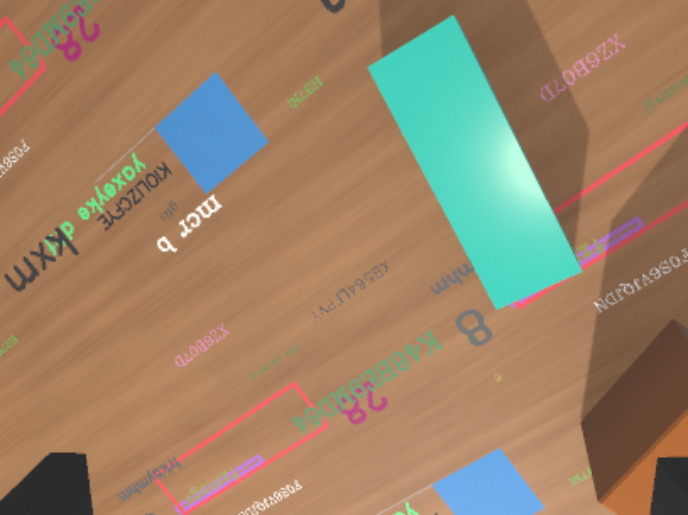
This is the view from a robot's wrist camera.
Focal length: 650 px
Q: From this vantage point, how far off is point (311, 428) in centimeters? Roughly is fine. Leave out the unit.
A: 26
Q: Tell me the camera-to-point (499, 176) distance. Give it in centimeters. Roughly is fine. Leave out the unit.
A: 19
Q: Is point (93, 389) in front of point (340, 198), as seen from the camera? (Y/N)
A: N
